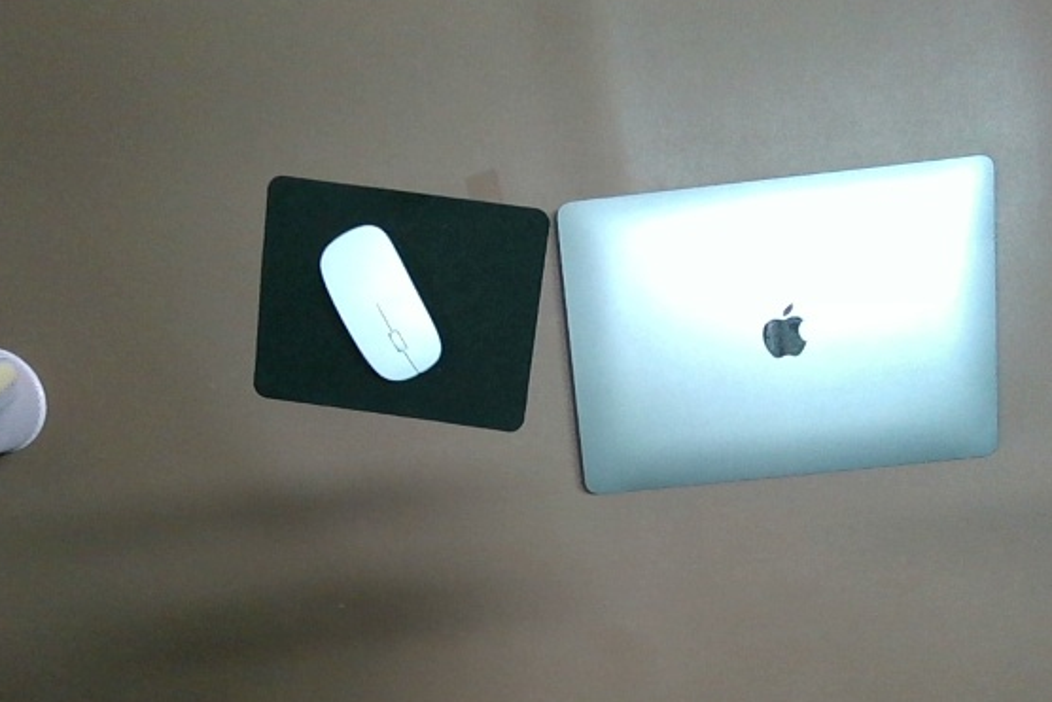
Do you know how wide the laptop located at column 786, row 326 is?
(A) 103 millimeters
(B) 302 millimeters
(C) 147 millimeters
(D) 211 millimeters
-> (D) 211 millimeters
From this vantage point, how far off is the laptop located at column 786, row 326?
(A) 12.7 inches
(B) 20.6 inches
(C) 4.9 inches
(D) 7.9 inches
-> (B) 20.6 inches
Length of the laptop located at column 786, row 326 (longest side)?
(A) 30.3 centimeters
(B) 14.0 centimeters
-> (A) 30.3 centimeters
